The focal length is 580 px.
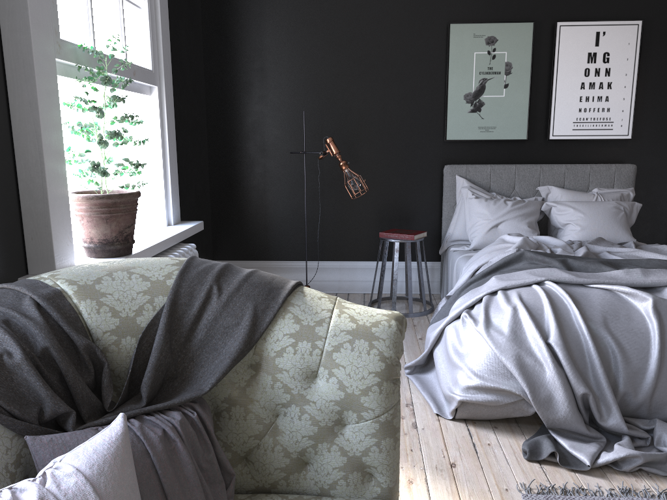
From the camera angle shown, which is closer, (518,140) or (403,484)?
(403,484)

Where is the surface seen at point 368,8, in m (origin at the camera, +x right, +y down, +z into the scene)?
(0.33, -2.37, 5.39)

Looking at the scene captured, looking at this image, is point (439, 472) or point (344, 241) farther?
point (344, 241)

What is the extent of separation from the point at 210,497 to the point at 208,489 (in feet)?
0.07

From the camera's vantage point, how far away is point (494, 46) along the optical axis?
17.6ft

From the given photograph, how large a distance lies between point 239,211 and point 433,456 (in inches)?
144

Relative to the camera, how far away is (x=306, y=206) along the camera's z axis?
228 inches

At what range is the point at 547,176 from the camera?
5.45 metres

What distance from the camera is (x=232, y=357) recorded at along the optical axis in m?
1.71

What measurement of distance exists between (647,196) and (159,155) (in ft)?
14.9

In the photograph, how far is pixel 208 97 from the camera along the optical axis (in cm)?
563

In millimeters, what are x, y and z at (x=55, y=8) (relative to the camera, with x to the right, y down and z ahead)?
(-1302, -1188, 2707)

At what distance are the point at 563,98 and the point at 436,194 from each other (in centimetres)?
146

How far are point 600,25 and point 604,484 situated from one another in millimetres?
4319

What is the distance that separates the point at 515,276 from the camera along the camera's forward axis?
11.6 ft

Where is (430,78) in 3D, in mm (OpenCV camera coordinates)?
(925, -1741, 5489)

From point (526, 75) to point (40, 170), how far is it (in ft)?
14.4

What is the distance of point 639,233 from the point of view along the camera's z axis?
5.67 m

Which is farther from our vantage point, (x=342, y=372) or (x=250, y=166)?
(x=250, y=166)

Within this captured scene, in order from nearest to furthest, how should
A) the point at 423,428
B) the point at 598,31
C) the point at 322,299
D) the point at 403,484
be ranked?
the point at 322,299 < the point at 403,484 < the point at 423,428 < the point at 598,31

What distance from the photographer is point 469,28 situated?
5335 mm

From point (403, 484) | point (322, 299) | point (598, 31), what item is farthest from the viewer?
point (598, 31)

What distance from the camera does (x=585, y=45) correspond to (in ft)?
17.4
